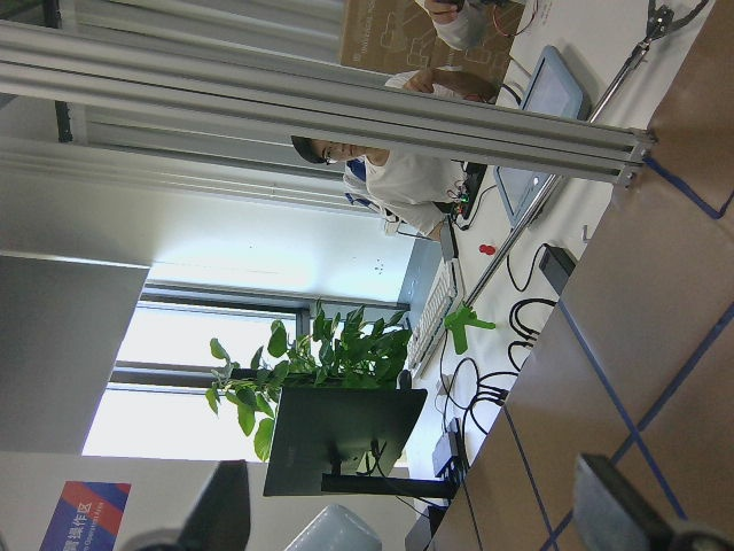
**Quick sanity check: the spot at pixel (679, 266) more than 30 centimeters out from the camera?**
Yep.

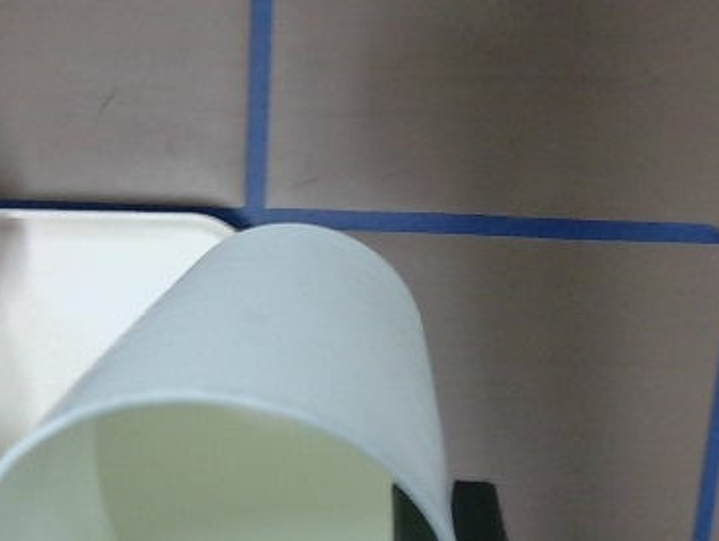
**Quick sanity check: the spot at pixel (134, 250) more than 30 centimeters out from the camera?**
Yep.

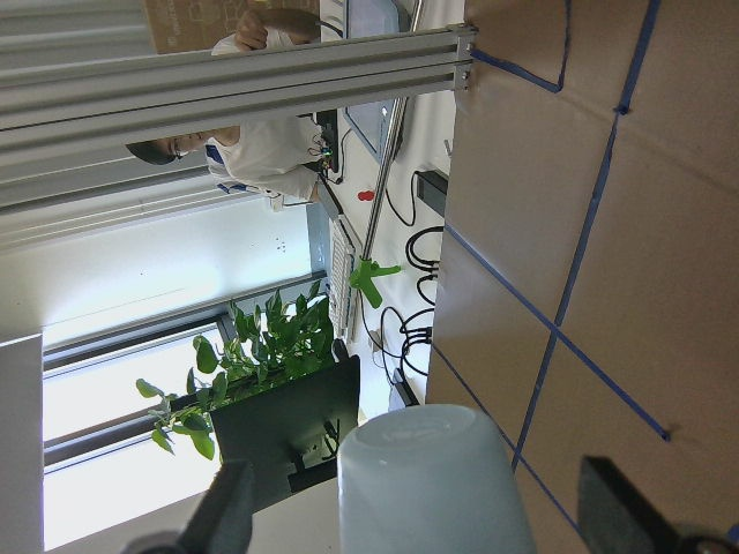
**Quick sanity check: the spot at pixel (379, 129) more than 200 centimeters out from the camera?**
Nope.

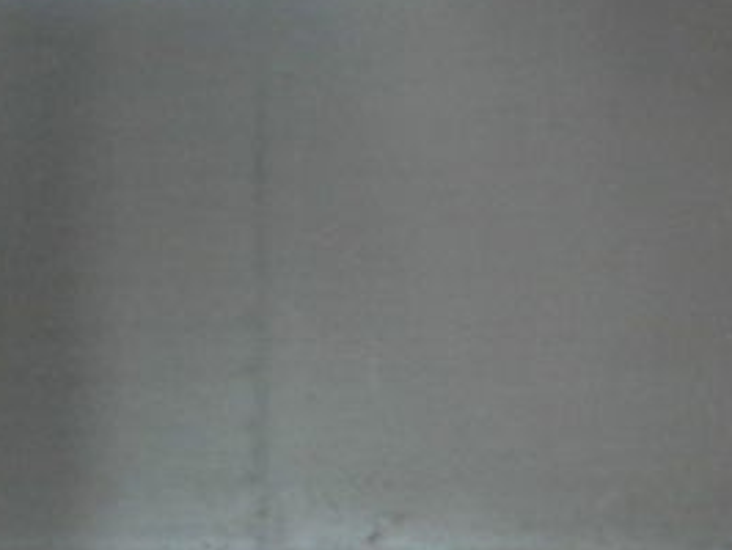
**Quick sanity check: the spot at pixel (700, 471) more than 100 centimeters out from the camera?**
Nope.

